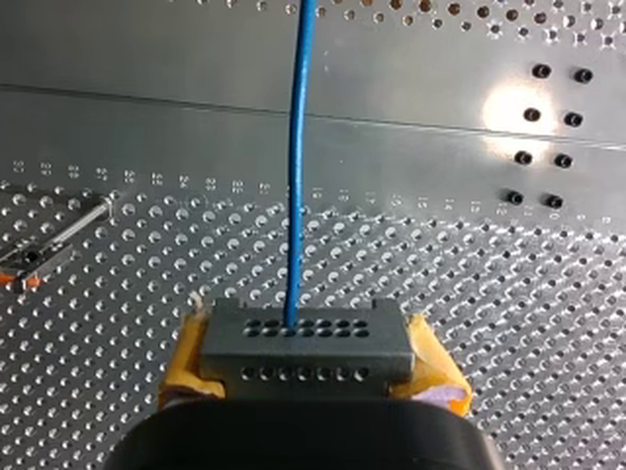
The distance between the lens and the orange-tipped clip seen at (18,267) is 29.7 cm.
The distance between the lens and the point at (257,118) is 42.6 cm.
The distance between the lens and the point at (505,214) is 45.2 cm.
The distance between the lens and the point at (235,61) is 41.4 cm.
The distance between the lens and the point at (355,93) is 42.3 cm.
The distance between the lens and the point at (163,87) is 41.7 cm.
